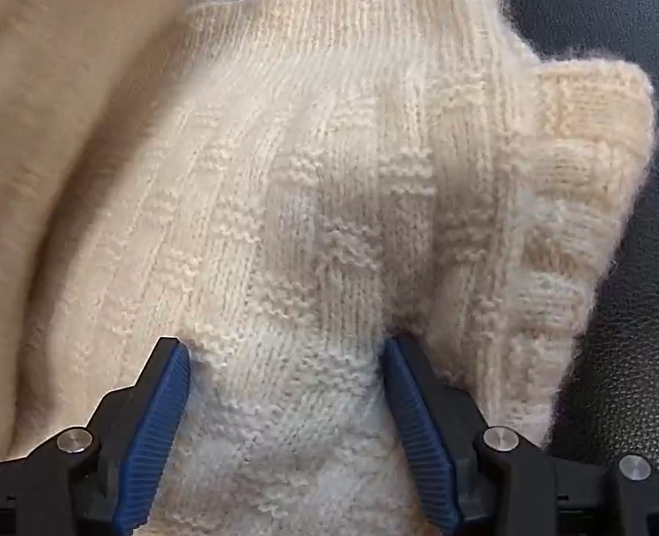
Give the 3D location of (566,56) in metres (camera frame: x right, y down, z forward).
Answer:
(0.094, -0.078, 0.157)

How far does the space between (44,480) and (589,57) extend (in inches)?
8.13

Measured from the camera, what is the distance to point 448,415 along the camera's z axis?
8.9cm

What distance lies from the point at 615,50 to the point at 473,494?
166mm

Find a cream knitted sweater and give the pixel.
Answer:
(334,175)

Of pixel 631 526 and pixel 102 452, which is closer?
pixel 631 526

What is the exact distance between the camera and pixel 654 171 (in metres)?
0.13

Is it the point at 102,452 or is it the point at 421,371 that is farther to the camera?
the point at 421,371

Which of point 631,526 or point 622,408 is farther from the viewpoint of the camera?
point 622,408

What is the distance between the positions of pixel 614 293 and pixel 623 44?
0.10m

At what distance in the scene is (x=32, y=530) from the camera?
0.177 ft

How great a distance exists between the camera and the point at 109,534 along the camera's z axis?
6.5cm

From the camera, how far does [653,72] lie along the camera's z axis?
138 millimetres

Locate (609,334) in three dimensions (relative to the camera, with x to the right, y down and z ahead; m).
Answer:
(0.084, 0.022, 0.126)

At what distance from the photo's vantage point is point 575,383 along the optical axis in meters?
0.13

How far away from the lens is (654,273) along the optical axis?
12.4 cm

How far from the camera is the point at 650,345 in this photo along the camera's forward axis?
119mm

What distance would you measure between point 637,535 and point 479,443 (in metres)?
0.03
